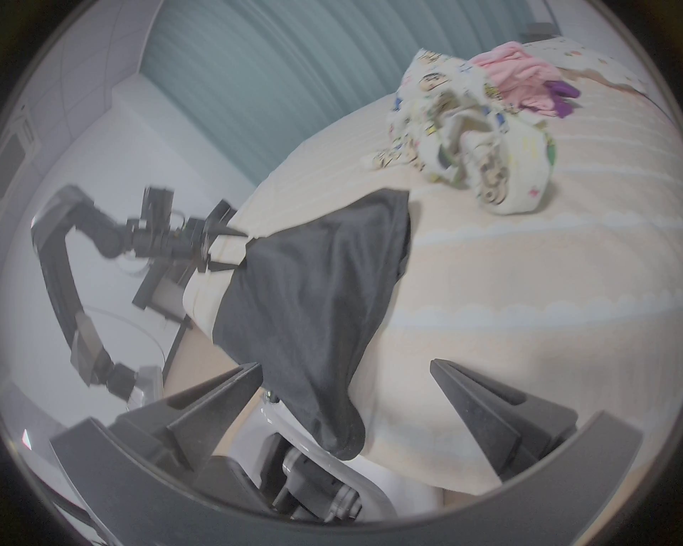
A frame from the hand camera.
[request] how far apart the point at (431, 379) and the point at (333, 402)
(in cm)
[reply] 6.6 centimetres
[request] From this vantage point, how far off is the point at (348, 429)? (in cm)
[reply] 9.8 centimetres
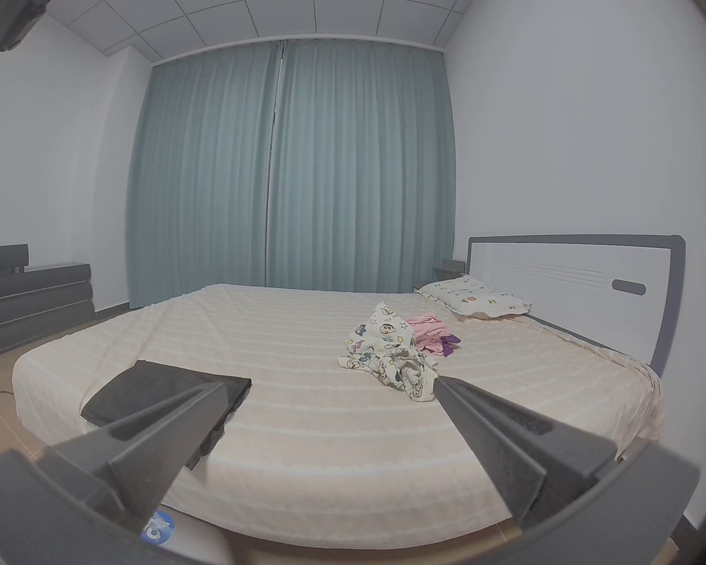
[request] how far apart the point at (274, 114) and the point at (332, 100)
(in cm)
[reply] 54.8 centimetres
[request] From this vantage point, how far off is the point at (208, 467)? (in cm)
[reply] 26.3 centimetres
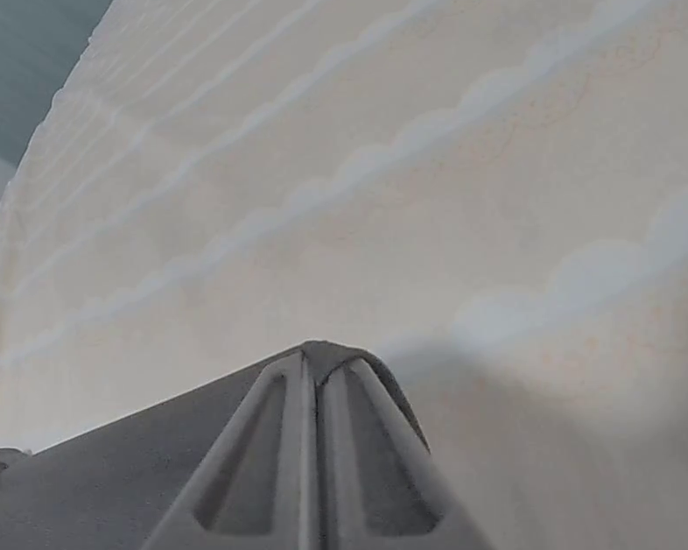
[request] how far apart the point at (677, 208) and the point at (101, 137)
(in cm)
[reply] 47.9 centimetres
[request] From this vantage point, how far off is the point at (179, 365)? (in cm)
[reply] 20.0 centimetres
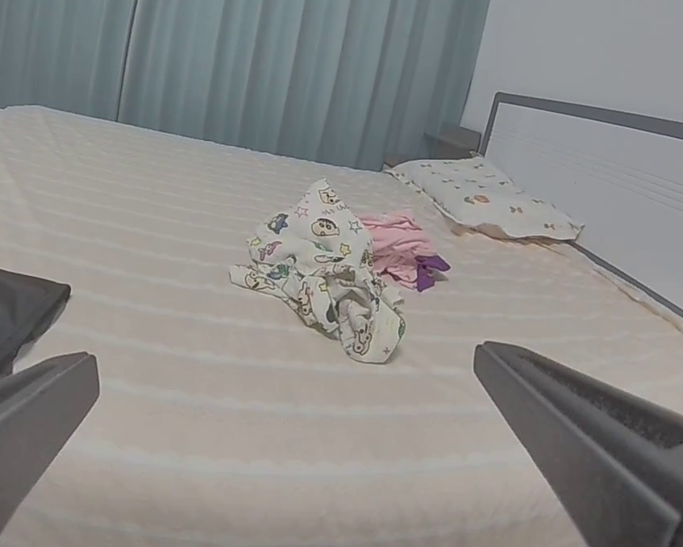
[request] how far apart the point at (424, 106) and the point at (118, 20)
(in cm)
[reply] 157.7 centimetres
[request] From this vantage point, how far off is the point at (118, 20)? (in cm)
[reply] 147.1 centimetres
